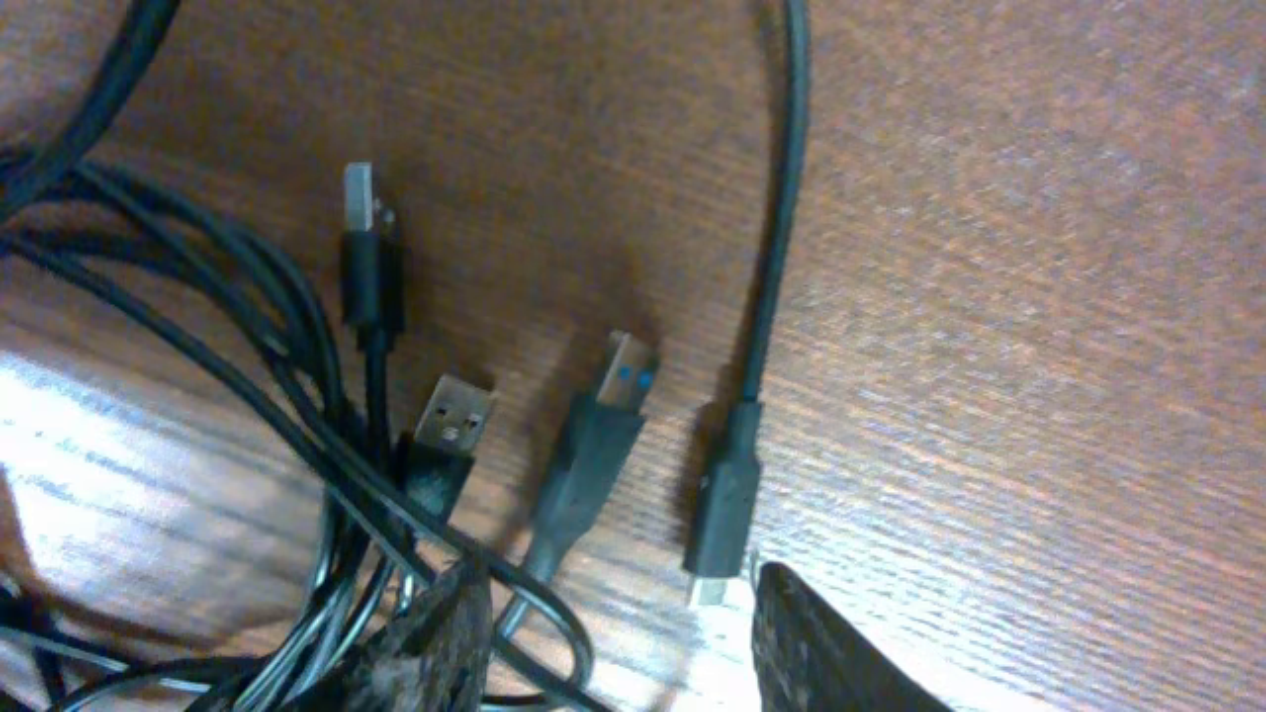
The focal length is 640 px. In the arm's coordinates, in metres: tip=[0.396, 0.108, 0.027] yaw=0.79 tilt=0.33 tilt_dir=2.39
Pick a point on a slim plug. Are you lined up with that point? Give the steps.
Slim plug: pixel (723, 507)
Going straight down, the gripper lands at: (629, 508)
Offset right in the picture ≈ 0.018 m
Offset up in the picture ≈ 0.002 m
Picture right, in the arm's axes = (cos(yaw), sin(yaw)) = (cos(0.79), sin(0.79)) = (0.704, 0.710)
Picture up, in the arm's axes = (-sin(yaw), cos(yaw)) = (-0.710, 0.704)
Move = offset right × picture right + offset up × picture up = 0.018 × (0.704, 0.710) + 0.002 × (-0.710, 0.704) = (0.011, 0.014) m
Target = tip + move = (0.396, 0.108) + (0.011, 0.014) = (0.407, 0.122) m
Distance to move = √(0.011² + 0.014²) = 0.018 m
Lined up (within 0.02 m)? 0.018 < 0.02, so yes
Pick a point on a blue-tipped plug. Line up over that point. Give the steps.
Blue-tipped plug: pixel (604, 426)
Going straight down, the gripper lands at: (629, 508)
Offset right in the picture ≈ -0.005 m
Offset up in the picture ≈ 0.019 m
Picture right, in the arm's axes = (cos(yaw), sin(yaw)) = (cos(0.79), sin(0.79)) = (0.704, 0.710)
Picture up, in the arm's axes = (-sin(yaw), cos(yaw)) = (-0.710, 0.704)
Move = offset right × picture right + offset up × picture up = -0.005 × (0.704, 0.710) + 0.019 × (-0.710, 0.704) = (-0.017, 0.010) m
Target = tip + move = (0.396, 0.108) + (-0.017, 0.010) = (0.379, 0.118) m
Distance to move = √((-0.017)² + 0.010²) = 0.01972 m
Lined up before the move (within 0.02 m)? 0.01972 < 0.02, so yes
